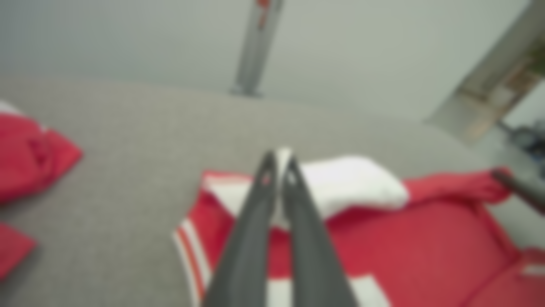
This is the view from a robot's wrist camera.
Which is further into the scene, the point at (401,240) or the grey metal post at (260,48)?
The grey metal post at (260,48).

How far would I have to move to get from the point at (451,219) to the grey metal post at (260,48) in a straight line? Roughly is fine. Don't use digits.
Five hundred sixty-nine millimetres.

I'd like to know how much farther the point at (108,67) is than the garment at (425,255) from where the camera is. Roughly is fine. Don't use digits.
Two hundred ninety-three millimetres.

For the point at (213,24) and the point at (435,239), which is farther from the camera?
The point at (213,24).

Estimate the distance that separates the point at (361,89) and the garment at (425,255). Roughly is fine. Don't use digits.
Seven hundred three millimetres.

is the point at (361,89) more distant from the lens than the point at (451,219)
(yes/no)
Yes.

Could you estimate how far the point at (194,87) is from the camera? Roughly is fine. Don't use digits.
Six hundred eight millimetres.

